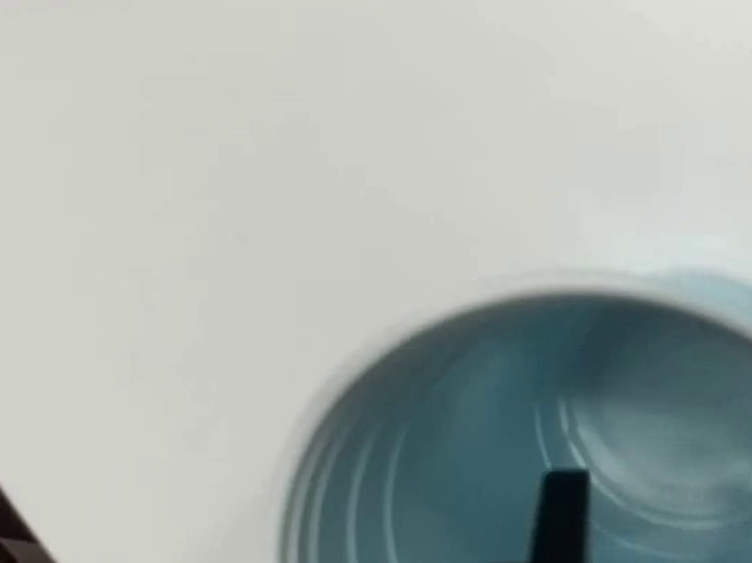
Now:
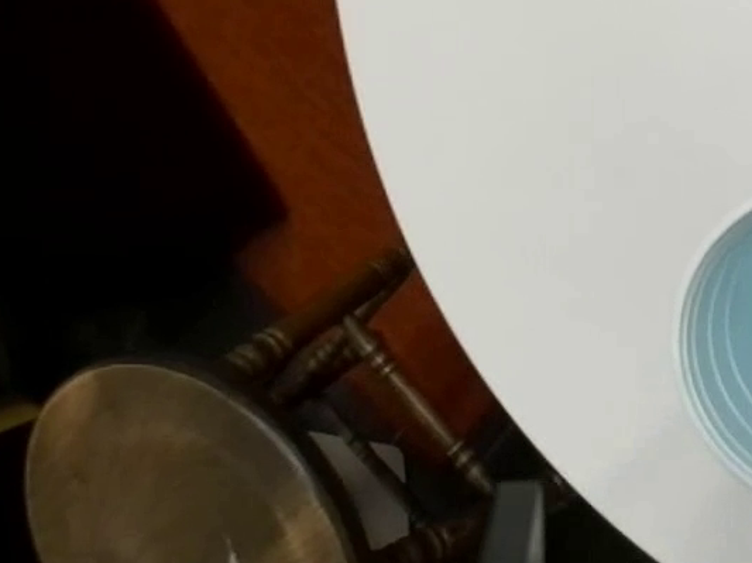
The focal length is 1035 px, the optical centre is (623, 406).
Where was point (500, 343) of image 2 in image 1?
[64, 495]
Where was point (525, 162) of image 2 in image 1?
[93, 215]
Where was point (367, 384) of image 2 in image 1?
hidden
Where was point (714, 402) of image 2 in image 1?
out of view
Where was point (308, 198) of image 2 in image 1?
out of view
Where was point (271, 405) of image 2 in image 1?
out of view
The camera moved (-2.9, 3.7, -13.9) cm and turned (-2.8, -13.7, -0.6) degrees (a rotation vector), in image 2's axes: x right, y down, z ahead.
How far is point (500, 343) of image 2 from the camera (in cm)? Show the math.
In image 1: (64, 495)
Lens distortion: small
Corrected for the turn = (64, 495) rotated by (2.8, 13.7, 0.6) degrees = (353, 434)
Shift in x = 353 - 500 = -147 px
Pixels from centre = 353 - 623 = -270 px
Depth = (focal length · move right - pixels from centre · move ahead) / shift = (1035 · (-2.9) - (-270) · (-13.9)) / (-147) = (-3001.5 - 3753) / (-147) = -6754.5 / (-147) = 45.9 cm
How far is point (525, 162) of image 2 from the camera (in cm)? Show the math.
In image 1: (93, 215)
Lens distortion: small
Corrected for the turn = (93, 215) rotated by (2.8, 13.7, 0.6) degrees = (375, 177)
Shift in x = 375 - 525 = -150 px
Pixels from centre = 375 - 623 = -248 px
Depth = (focal length · move right - pixels from centre · move ahead) / shift = (1035 · (-2.9) - (-248) · (-13.9)) / (-150) = (-3001.5 - 3447.2) / (-150) = -6448.7 / (-150) = 43.0 cm
